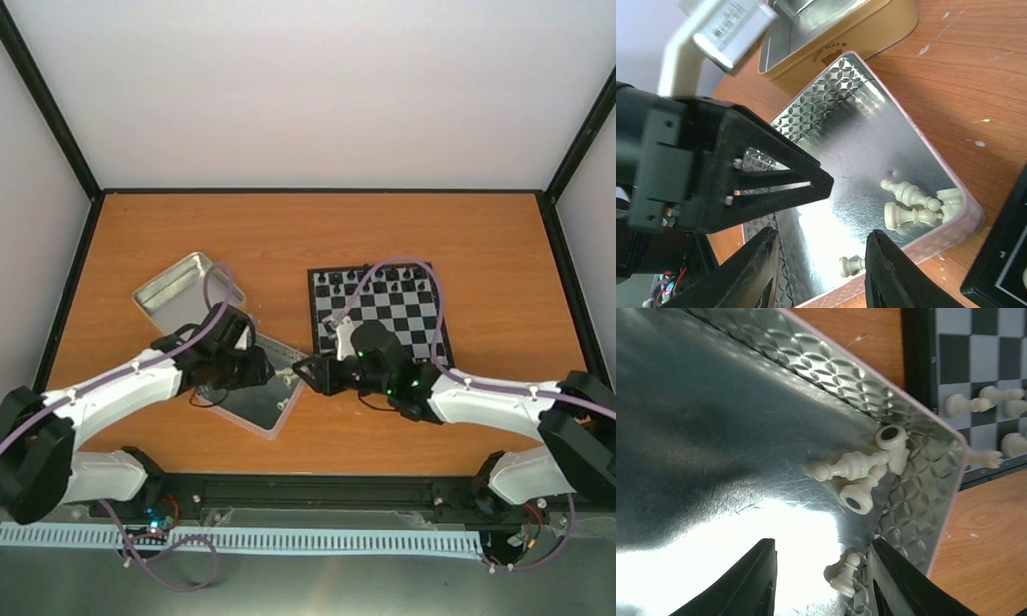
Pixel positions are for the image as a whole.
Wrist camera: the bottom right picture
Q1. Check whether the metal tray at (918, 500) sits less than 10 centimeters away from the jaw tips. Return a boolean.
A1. True

